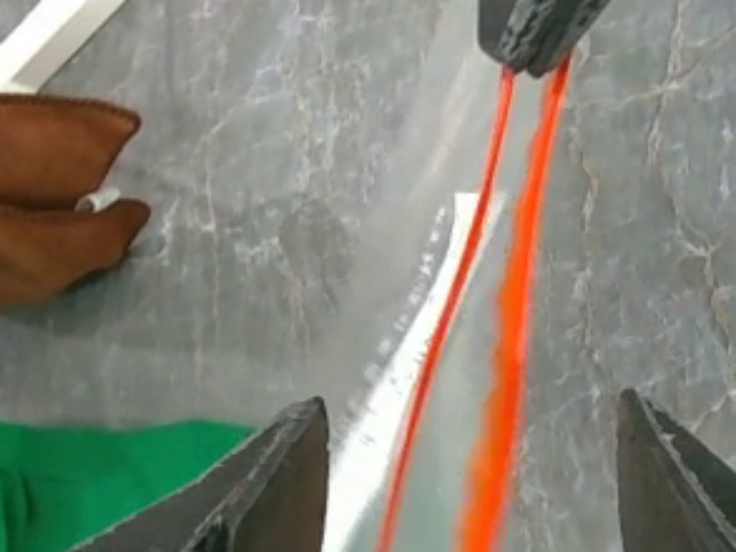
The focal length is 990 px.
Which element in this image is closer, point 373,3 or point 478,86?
point 478,86

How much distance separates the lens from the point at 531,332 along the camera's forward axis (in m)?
0.386

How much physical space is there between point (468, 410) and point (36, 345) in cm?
28.1

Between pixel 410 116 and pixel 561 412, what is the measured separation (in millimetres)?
155

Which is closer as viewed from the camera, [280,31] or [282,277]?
[282,277]

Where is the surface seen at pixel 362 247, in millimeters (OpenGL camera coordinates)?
(-1, 13, -447)

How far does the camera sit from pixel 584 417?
0.365 m

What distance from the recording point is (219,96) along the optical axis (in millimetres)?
524

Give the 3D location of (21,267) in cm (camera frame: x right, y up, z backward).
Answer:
(-15.7, 0.4, -46.9)

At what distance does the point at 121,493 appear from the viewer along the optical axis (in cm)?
46.7

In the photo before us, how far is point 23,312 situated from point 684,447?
0.514m

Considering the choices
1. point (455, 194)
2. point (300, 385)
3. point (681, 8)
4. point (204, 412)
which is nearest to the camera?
point (681, 8)

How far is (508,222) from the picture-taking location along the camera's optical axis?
40.4 cm

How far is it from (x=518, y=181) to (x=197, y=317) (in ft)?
0.599

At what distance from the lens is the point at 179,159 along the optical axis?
0.532m

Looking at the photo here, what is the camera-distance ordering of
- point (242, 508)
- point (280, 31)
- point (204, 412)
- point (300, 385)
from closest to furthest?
point (242, 508)
point (300, 385)
point (204, 412)
point (280, 31)

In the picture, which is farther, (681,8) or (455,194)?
(455,194)

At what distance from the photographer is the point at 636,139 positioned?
0.378 metres

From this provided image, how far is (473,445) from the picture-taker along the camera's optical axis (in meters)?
0.390

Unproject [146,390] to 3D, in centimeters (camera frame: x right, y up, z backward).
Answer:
(-10.9, -5.7, -50.7)

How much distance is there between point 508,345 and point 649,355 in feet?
0.194

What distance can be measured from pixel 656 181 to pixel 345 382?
0.524 ft

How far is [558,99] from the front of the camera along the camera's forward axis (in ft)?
1.317
